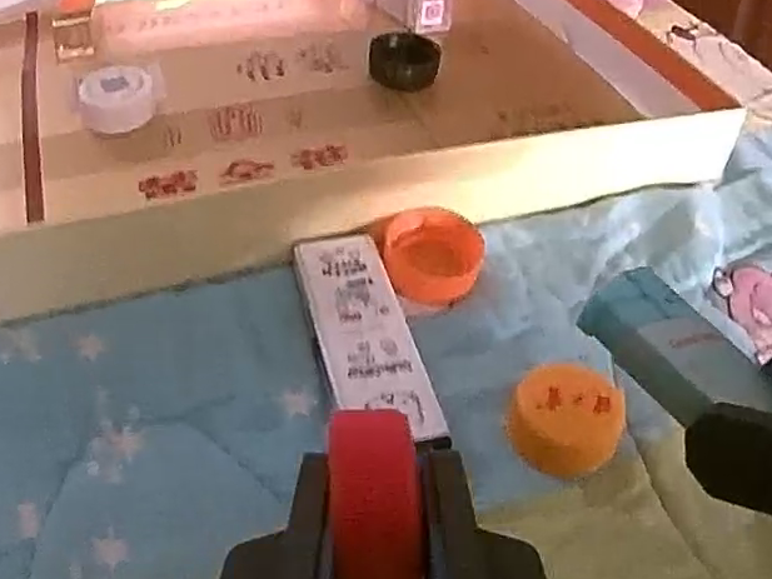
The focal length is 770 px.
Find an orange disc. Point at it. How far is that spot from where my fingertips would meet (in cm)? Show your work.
Where the fingertips would meet: at (384, 478), depth ≈ 13.1 cm
Orange disc: at (432, 253), depth ≈ 23.4 cm
Ahead = object depth - fingertip depth = 23.4 - 13.1 = 10.3 cm
Right of the fingertips ≈ 1.4 cm
Down from the fingertips ≈ -4.2 cm
Total distance = sqrt(ahead^2 + right^2 + down^2) = sqrt(10.3^2 + 1.4^2 + (-4.2)^2) = 11.2 cm
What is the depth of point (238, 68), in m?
0.310
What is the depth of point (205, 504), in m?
0.175
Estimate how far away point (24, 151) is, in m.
0.260
